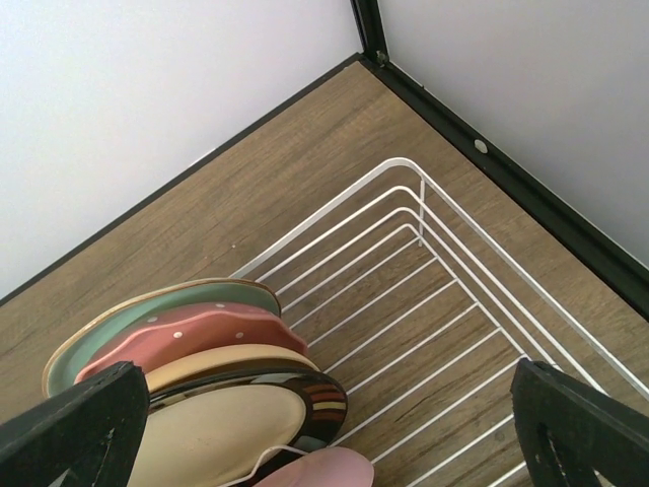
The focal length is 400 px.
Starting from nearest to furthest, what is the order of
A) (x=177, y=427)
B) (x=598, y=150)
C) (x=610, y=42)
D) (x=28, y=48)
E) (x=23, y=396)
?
1. (x=177, y=427)
2. (x=610, y=42)
3. (x=598, y=150)
4. (x=28, y=48)
5. (x=23, y=396)

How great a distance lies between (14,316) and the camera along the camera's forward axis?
60.4cm

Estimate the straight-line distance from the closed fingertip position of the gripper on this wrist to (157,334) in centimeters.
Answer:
20.6

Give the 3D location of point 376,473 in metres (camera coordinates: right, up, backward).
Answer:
(0.049, -0.207, -0.354)

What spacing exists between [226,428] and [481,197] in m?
0.345

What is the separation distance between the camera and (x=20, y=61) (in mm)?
441

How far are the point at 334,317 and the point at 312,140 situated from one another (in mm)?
263

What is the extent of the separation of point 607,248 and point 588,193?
60 mm

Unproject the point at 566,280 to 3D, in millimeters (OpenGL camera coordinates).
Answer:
(232, -35, -373)

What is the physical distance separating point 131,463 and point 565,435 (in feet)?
0.299

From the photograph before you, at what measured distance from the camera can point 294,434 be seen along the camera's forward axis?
0.331m

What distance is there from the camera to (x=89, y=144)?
0.545 metres

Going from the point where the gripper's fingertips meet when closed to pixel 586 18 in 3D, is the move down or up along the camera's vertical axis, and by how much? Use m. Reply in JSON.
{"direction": "up", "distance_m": 0.204}

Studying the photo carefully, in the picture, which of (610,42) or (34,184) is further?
(34,184)

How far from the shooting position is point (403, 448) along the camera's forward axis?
14.02 inches

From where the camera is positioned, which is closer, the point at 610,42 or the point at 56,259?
the point at 610,42

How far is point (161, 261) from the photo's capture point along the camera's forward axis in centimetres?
55.4

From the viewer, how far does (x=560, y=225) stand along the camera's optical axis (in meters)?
0.434

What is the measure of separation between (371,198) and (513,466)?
1.005ft

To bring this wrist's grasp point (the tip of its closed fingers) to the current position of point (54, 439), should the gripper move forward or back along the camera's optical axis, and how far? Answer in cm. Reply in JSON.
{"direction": "back", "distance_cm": 3.1}

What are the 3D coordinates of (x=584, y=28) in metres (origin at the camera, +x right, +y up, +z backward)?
(0.202, 0.165, -0.301)

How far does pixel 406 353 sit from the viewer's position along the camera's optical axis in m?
0.389

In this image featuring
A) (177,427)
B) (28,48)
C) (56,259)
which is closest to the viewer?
(177,427)

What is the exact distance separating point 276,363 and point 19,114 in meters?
0.464

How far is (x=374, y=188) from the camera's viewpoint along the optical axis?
49.2 cm

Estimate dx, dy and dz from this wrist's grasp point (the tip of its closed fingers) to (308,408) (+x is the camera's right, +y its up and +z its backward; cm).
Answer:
(-1.2, -9.5, -21.4)

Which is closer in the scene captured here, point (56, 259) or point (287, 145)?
point (287, 145)
